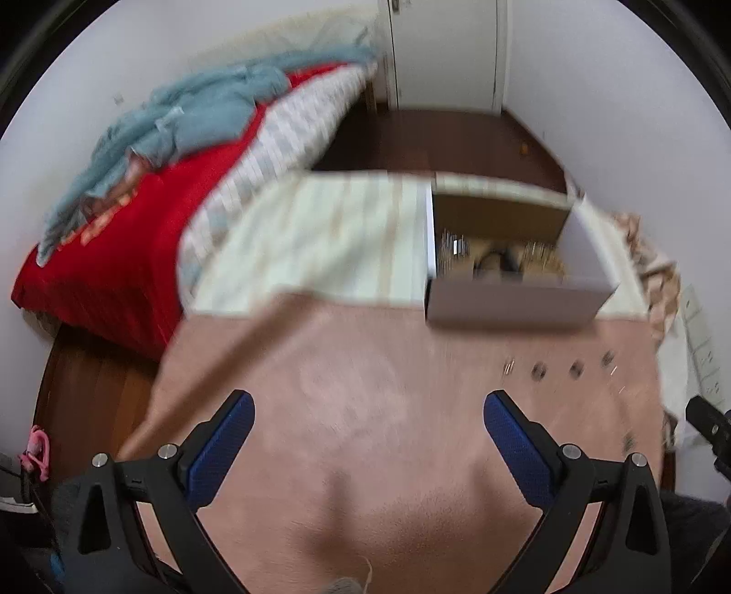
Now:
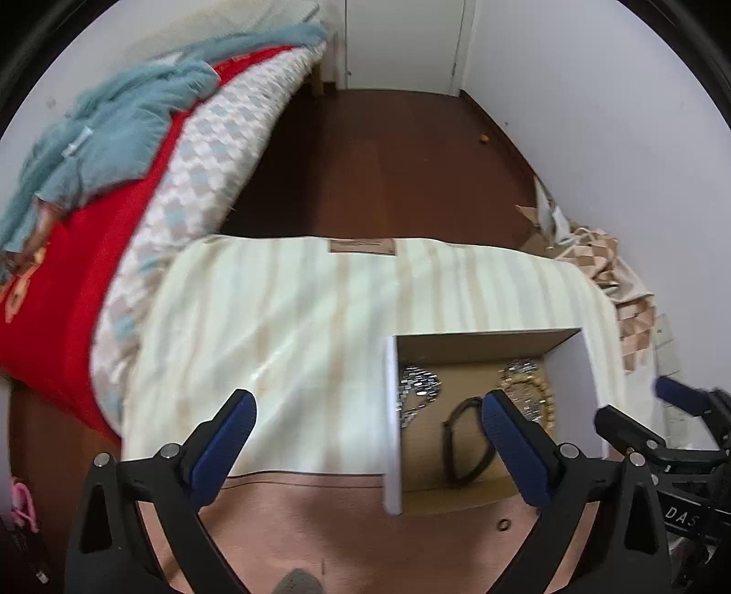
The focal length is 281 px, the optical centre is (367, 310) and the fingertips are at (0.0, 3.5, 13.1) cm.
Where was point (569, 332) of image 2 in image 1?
[567, 207]
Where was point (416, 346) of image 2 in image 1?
[449, 208]
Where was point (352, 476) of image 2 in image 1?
[400, 301]
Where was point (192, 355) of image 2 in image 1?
[276, 233]
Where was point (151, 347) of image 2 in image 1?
[240, 233]
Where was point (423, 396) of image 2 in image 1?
[457, 253]
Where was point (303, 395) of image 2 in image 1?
[365, 243]
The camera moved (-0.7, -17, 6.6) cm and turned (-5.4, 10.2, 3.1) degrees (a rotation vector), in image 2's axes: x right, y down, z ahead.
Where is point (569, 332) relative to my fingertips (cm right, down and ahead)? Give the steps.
In image 1: (567, 207)
Lens distortion: too large to triangulate
Estimated depth ≈ 20.2 cm
Right of the camera ≈ 17.9 cm
Down from the camera ≈ 2.0 cm
Offset = (right, down, depth) - fingertips = (17.9, 2.0, 20.2) - (0.0, 3.5, 13.1) = (17.9, -1.5, 7.1) cm
If I closed now, would that point be between the fingertips? no
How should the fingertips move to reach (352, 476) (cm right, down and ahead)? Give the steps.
In image 1: (400, 301)
Lens distortion: too large to triangulate
Estimated depth ≈ 20.5 cm
Right of the camera ≈ -1.2 cm
Down from the camera ≈ 14.0 cm
Offset = (right, down, depth) - fingertips = (-1.2, 14.0, 20.5) - (0.0, 3.5, 13.1) = (-1.2, 10.5, 7.4) cm
If I closed now, would that point be between the fingertips? no
